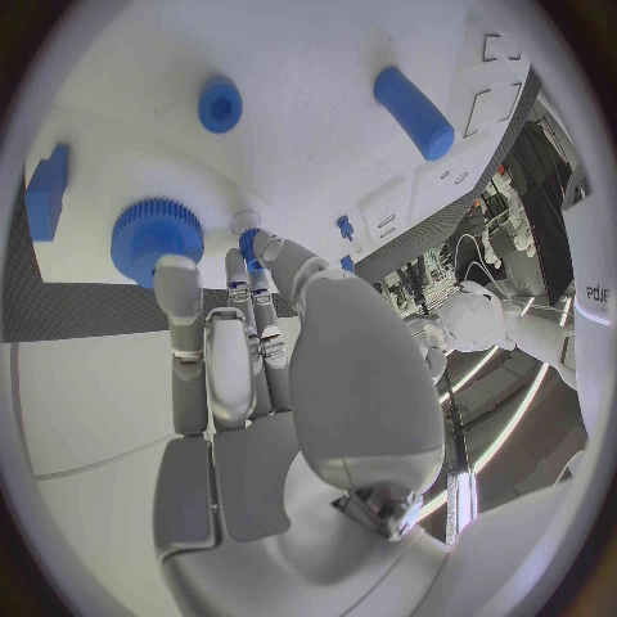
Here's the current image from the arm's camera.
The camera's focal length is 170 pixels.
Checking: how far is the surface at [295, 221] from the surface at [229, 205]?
2.4 in
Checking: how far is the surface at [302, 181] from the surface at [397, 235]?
10.2 in
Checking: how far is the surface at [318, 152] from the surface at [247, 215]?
2.4 in
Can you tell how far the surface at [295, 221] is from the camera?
5.7 in
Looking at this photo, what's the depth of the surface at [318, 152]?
3.3 in
